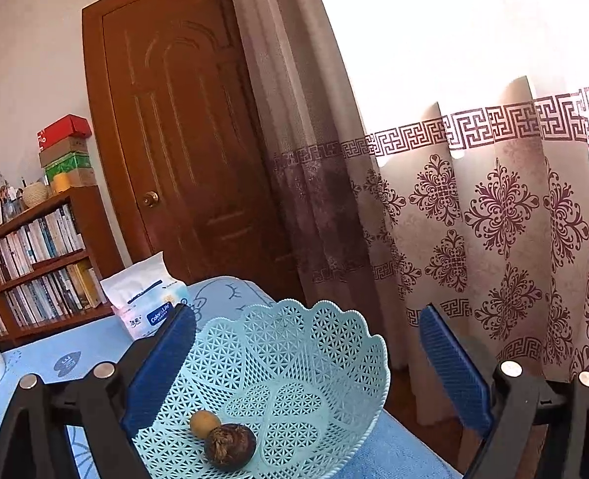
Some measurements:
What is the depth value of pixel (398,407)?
85 cm
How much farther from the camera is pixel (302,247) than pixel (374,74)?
50 cm
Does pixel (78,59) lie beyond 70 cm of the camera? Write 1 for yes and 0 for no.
1
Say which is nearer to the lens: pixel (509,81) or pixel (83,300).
pixel (509,81)
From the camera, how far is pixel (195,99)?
123 cm
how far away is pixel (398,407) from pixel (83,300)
138 cm
